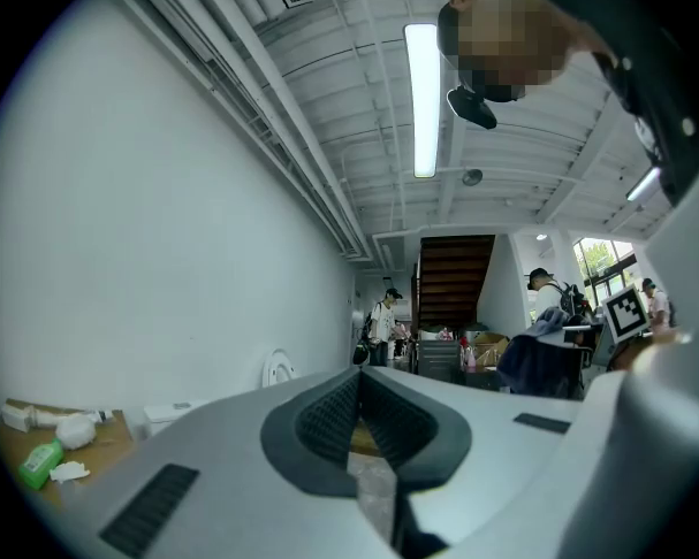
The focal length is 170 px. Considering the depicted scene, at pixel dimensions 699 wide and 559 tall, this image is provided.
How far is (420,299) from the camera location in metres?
3.476

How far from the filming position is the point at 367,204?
2.267m

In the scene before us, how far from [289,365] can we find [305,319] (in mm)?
603

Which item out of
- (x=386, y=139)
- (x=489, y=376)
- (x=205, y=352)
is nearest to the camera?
(x=205, y=352)

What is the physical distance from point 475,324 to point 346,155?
10.730ft

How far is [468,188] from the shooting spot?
171.7 cm

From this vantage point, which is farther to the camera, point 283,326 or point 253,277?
point 283,326

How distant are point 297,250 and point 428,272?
2368 mm

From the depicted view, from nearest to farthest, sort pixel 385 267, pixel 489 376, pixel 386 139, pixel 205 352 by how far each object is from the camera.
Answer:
1. pixel 205 352
2. pixel 489 376
3. pixel 386 139
4. pixel 385 267

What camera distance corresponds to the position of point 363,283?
14.157ft

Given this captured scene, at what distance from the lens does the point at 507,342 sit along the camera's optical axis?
5.048 ft

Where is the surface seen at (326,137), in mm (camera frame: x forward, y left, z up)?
(1393, 232, 1367)

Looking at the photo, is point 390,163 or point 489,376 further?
point 390,163

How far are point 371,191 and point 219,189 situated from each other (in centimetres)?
167.1

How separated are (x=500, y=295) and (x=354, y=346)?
2.907m

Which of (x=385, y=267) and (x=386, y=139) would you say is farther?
(x=385, y=267)

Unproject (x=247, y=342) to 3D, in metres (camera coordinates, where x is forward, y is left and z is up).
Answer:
(1.149, 0.763, -0.464)

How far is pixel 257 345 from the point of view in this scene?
1237 mm

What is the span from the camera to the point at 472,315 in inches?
130.93

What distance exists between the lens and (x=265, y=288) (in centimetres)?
137.6

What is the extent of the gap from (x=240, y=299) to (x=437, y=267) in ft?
9.754

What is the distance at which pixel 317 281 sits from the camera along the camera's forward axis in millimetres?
2208

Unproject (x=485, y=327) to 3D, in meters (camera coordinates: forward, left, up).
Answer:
(2.481, -2.356, -0.835)
